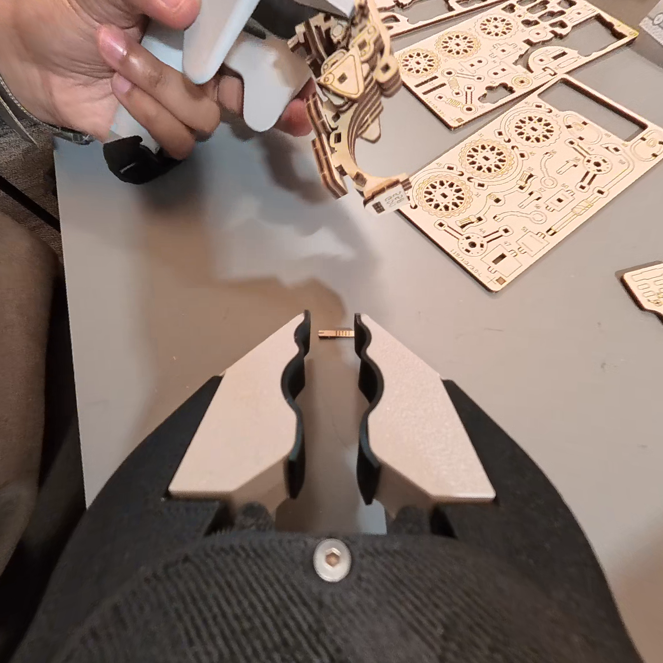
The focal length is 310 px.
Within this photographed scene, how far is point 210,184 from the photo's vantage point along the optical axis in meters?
0.22

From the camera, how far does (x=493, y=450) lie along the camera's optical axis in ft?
0.23

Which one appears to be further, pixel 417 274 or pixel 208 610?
pixel 417 274

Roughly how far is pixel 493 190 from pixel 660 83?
0.16 meters

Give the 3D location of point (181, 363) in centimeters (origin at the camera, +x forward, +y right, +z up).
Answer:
(17.1, -8.1, -1.8)

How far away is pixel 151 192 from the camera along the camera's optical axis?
22.1cm

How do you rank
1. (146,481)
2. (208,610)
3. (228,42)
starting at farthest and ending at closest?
(228,42), (146,481), (208,610)

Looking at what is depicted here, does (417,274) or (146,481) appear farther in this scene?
(417,274)

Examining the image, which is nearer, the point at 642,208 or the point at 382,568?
the point at 382,568

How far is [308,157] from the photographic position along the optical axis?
221 mm

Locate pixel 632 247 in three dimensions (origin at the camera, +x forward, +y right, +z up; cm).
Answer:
(17.6, 16.9, 4.7)

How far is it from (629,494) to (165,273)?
261mm

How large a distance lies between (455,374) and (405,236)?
8.8 cm

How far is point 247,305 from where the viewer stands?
0.596 feet

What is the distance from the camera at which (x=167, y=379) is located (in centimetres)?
16.8

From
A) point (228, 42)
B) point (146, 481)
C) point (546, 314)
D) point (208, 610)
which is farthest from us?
point (546, 314)

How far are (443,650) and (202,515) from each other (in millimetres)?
44

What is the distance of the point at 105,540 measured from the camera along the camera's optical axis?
55 mm

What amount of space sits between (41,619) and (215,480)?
1.16 inches

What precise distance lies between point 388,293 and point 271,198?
102 millimetres

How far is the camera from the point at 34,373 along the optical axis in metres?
0.17

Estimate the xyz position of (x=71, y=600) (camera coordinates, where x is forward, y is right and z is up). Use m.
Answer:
(0.047, -0.040, -0.042)

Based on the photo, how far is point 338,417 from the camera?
0.15 metres
